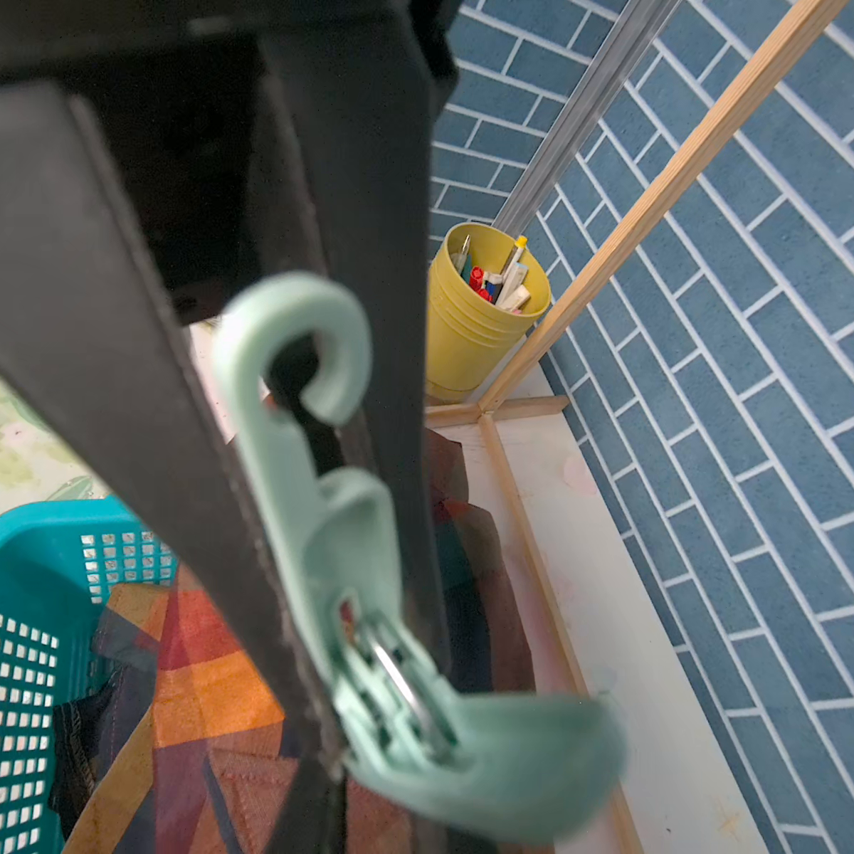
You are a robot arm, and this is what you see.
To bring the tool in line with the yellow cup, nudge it right.
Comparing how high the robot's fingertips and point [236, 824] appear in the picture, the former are higher.
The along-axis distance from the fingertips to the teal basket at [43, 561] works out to 15 cm.
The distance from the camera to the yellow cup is 45 cm.
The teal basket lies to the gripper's left.
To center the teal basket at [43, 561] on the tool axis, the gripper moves 19 cm left and 9 cm down.
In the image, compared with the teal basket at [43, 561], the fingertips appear lower.
